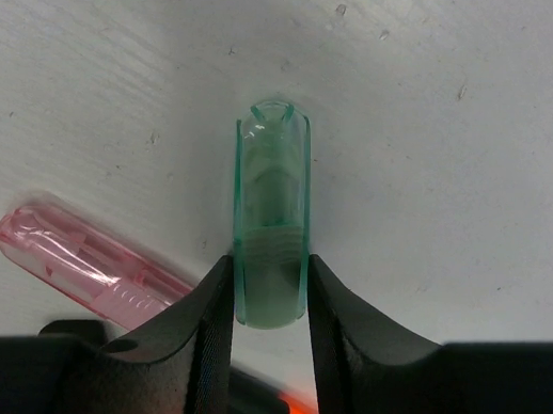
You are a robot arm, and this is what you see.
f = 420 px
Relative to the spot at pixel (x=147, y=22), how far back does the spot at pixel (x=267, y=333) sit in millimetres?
Looks like 75 mm.

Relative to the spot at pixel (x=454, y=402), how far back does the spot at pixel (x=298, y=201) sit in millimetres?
Looks like 98 mm.

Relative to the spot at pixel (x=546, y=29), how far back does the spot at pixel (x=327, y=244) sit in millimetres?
Looks like 39 mm.

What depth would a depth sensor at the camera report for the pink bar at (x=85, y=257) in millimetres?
Roughly 132 mm from the viewpoint.

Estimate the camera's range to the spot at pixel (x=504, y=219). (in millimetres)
151 mm from the camera.

